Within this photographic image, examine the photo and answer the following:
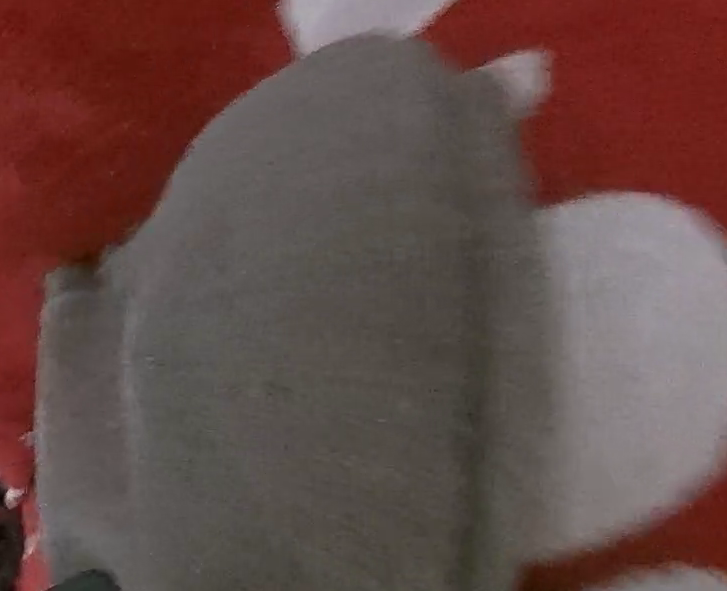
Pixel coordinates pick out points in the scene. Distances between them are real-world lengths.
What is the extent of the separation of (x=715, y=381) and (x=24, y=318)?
307 millimetres

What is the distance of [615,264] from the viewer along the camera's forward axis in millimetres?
110

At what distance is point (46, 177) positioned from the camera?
0.204 m

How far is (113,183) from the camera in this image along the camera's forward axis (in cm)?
22.3

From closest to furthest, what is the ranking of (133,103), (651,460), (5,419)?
(651,460), (133,103), (5,419)

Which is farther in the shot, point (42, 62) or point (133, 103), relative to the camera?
point (133, 103)

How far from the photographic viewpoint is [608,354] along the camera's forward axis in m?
0.109

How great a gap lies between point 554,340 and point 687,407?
0.098ft

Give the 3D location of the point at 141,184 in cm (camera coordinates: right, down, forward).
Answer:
(-8.4, -4.6, 22.8)

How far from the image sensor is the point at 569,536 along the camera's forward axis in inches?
4.28

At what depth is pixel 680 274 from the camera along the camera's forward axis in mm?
101

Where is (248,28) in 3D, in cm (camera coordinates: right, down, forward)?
(-3.1, -8.3, 17.3)

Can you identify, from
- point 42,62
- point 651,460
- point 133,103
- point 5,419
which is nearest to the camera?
point 651,460

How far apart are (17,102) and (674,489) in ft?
0.660

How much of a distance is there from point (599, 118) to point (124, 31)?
0.127 m

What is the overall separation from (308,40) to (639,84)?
0.104 m

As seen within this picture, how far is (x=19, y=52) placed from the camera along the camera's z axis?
15.0 cm

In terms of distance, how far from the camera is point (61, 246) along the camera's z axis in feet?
0.812

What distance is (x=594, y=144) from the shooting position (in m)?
0.116

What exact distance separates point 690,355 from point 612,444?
0.022 meters

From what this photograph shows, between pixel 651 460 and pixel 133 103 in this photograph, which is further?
pixel 133 103

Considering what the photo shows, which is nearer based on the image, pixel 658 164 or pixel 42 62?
pixel 658 164

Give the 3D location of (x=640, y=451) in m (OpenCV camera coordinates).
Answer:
(0.051, 0.025, 0.102)
